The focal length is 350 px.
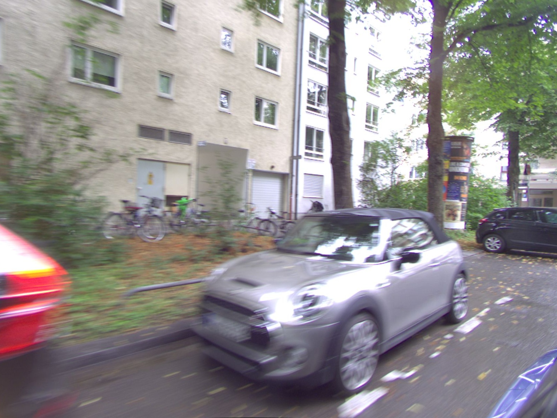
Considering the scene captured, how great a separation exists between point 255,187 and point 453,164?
30.0 ft

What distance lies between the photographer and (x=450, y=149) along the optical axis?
15.0 metres

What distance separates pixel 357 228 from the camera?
4.84 meters

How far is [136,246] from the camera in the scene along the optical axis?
7678mm

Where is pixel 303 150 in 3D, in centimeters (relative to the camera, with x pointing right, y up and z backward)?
(144, 328, -2021)

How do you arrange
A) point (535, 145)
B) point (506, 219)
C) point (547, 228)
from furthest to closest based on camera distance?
1. point (535, 145)
2. point (506, 219)
3. point (547, 228)

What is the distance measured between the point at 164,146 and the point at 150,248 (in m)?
7.44

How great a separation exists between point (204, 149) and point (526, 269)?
1468cm

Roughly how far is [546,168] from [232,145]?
26440mm

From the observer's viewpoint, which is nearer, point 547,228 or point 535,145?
point 547,228

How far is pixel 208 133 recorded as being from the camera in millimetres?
15479

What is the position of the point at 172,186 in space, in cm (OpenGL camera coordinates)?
(-453, 93, -1443)

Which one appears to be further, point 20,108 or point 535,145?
point 535,145

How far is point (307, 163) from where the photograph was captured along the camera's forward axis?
67.3 ft

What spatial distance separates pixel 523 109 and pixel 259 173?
647 inches

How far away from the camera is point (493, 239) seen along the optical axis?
37.9 ft

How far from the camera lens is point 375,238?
5339 mm

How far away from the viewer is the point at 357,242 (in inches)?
188

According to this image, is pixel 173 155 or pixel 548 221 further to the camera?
pixel 173 155

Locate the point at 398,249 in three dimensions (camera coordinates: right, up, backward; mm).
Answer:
(1461, -473, -4366)

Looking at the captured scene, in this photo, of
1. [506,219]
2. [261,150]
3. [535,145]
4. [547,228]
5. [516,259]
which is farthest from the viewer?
[535,145]

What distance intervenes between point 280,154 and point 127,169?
27.9ft

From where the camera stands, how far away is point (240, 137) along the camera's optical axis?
663 inches
